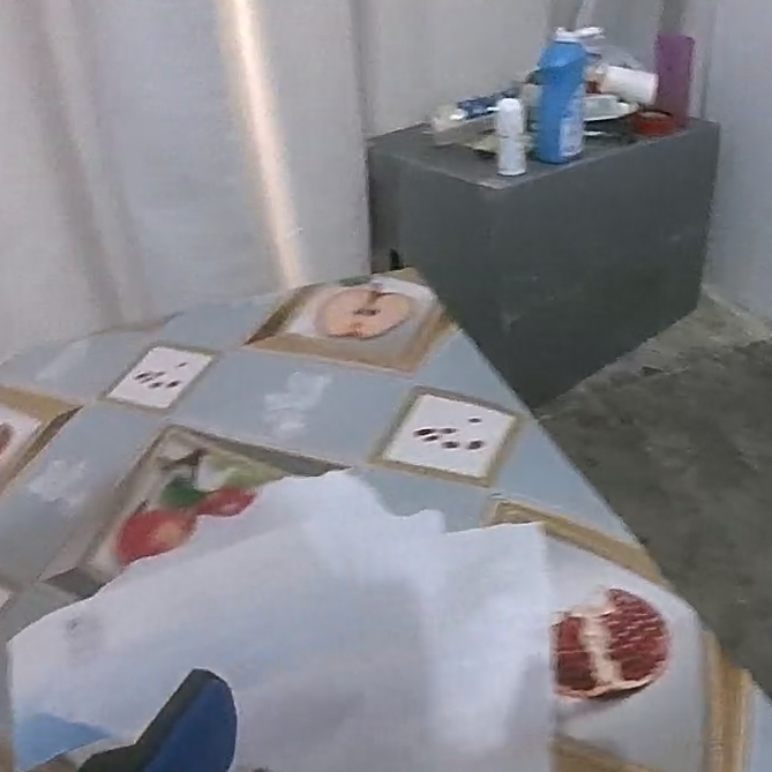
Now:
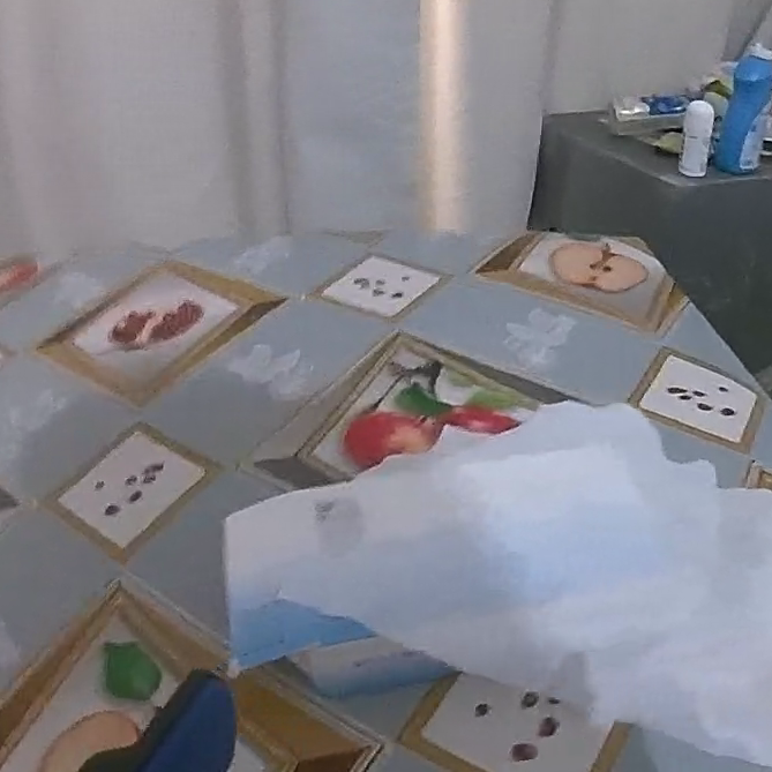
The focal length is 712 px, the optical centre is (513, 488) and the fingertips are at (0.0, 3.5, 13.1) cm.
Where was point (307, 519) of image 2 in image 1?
[59, 637]
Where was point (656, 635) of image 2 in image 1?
[365, 700]
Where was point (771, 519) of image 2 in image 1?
[499, 558]
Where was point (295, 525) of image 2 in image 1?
[53, 644]
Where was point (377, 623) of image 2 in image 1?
[111, 725]
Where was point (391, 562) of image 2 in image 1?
[124, 666]
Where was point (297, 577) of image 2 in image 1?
[54, 691]
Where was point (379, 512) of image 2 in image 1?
[115, 621]
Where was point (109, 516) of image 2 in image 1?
out of view
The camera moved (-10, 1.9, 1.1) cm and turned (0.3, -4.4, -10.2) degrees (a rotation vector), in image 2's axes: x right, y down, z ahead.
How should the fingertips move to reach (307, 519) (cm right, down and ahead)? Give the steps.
Match in image 1: (59, 637)
Lens distortion: too large to triangulate
Estimated depth: about 24.7 cm
Right of the camera: about -7.3 cm
Down from the camera: about 1.1 cm
From the fingertips = (right, down, depth) - fingertips = (-7.3, 1.1, 24.7) - (0.0, 3.5, 13.1) = (-7.3, -2.4, 11.6) cm
Between the fingers? no
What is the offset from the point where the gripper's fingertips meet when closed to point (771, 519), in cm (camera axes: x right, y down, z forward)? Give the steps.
Match in image 1: (499, 558)
Lens distortion: small
Corrected for the turn = (499, 558) rotated by (-0.3, 4.4, 10.2) degrees = (541, 563)
Shift in x = 541 - 771 = -230 px
Pixels from centre = 541 - 513 = 28 px
Depth = (focal length * move right - pixels from centre * move ahead) / shift = (712 * (-10) - 28 * 1.1) / (-230) = (-7120 - 30.8) / (-230) = -7150.8 / (-230) = 31.1 cm
Right of the camera: about 11.8 cm
Down from the camera: about 1.5 cm
From the fingertips = (right, down, depth) - fingertips = (11.8, 1.5, 31.1) - (0.0, 3.5, 13.1) = (11.8, -2.0, 18.0) cm
Between the fingers? no
